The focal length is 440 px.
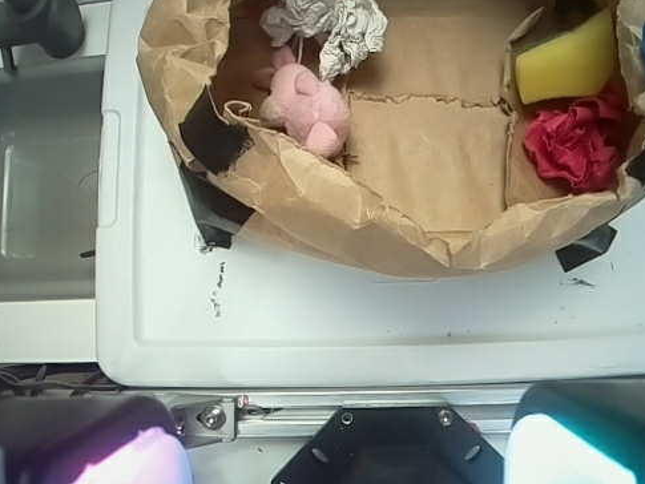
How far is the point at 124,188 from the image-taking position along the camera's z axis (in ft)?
0.988

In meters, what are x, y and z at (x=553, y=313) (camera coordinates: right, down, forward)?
(0.148, 0.045, 0.272)

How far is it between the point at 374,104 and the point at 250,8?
104mm

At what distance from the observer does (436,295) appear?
0.914ft

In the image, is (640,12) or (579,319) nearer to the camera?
(640,12)

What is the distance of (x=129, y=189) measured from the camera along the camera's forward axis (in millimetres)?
301

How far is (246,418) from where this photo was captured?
274mm

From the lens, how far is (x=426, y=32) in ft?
0.995

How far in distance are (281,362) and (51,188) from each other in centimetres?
21.1

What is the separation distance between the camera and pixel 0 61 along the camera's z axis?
328mm

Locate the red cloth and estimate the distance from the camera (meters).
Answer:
(575,142), 0.260 meters

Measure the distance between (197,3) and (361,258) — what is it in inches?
5.57

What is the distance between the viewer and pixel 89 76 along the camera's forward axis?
1.053 ft

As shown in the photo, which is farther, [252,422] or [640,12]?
[252,422]

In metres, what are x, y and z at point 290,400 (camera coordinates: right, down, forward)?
(-0.021, 0.101, 0.273)

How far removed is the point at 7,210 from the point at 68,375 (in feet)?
0.431

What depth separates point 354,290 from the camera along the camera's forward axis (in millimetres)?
282
